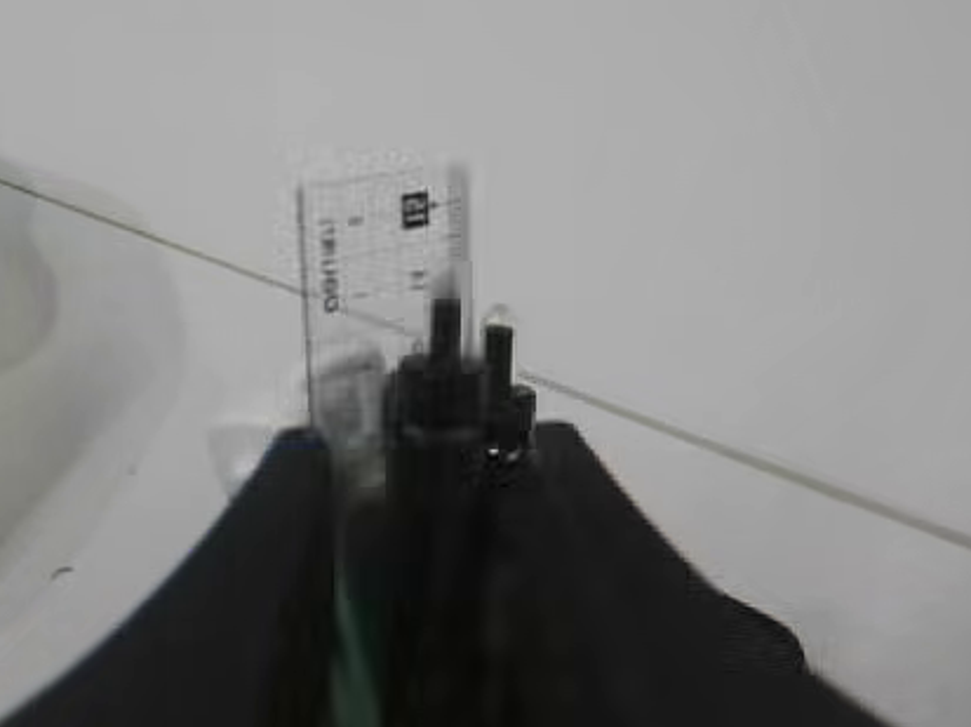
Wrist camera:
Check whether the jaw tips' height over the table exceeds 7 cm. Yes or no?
Yes
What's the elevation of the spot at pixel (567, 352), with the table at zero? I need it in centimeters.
Its height is 0 cm.
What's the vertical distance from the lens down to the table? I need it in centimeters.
It's 24 cm up.
